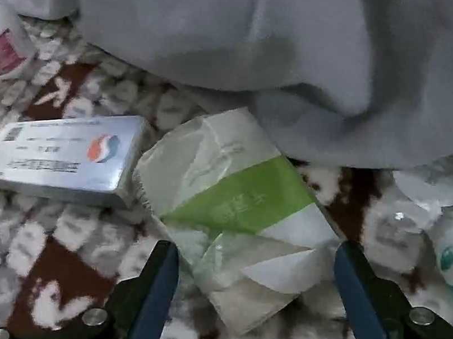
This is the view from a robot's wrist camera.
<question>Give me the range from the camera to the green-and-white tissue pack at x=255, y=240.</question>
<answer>11.6 cm</answer>
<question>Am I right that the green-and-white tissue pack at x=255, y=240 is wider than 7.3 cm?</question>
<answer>no</answer>
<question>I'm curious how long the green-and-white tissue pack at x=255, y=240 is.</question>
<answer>7.7 cm</answer>
